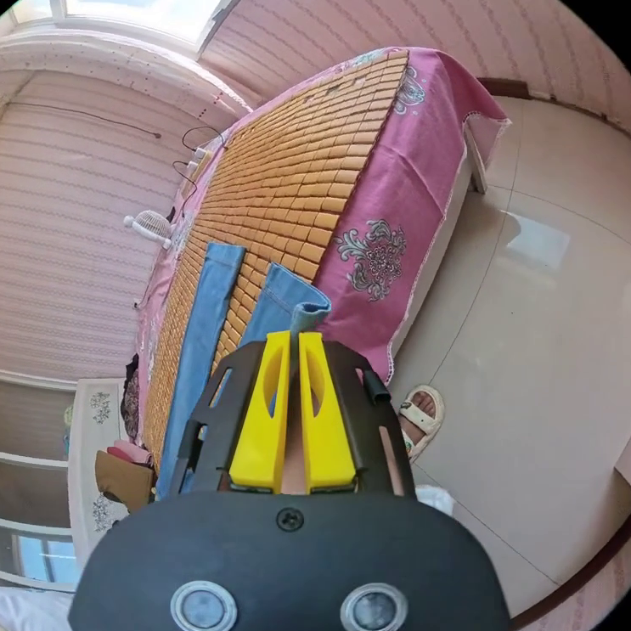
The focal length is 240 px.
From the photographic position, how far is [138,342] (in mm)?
1564

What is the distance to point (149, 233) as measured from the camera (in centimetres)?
107.8

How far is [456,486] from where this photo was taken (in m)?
0.495

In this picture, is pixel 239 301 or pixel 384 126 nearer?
pixel 384 126

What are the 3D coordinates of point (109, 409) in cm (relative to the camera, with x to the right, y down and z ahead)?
(-172.3, 77.1, 143.0)

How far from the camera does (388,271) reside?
377mm

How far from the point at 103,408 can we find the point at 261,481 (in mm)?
2330

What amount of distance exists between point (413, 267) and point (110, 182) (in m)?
2.146

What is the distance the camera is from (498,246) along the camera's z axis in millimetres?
569

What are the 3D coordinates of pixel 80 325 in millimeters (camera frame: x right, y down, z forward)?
(-2042, 49, 1448)

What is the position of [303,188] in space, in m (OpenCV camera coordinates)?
(-0.016, -0.205, 0.360)

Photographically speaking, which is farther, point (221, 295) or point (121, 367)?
point (121, 367)

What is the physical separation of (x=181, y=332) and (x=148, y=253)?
4.906 ft

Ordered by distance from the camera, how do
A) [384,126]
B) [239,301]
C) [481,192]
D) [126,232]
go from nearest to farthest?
[384,126]
[239,301]
[481,192]
[126,232]

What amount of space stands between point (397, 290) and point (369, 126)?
270mm

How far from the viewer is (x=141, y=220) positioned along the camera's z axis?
41.76 inches

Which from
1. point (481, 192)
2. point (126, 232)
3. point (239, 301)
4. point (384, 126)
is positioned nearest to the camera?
point (384, 126)

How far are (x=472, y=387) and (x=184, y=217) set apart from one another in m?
1.388

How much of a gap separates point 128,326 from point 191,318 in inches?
69.85

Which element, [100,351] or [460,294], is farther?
[100,351]

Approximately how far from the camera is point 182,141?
1.461m

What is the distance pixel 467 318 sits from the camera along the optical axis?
60.5cm

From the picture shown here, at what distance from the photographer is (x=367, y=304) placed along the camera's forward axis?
0.365m
